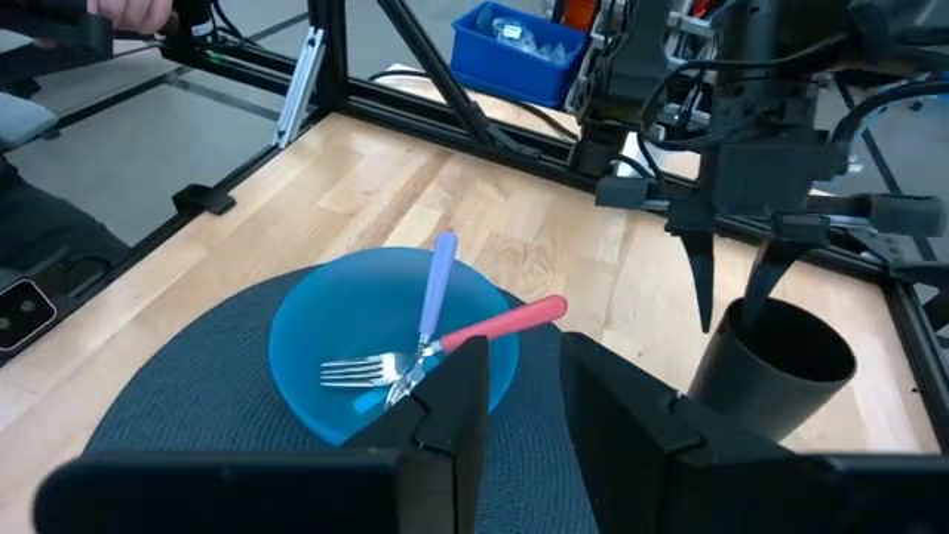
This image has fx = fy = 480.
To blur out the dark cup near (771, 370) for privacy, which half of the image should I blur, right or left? right
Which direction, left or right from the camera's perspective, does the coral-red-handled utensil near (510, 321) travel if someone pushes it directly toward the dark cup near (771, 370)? right
